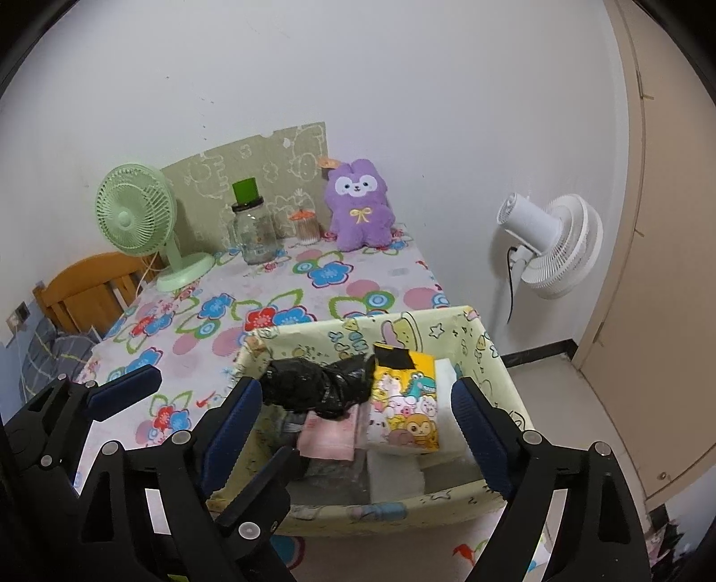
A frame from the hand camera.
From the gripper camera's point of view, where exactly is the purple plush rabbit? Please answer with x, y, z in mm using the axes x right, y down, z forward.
9, -208, 544
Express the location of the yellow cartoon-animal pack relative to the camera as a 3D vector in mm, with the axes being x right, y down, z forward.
33, 62, 168
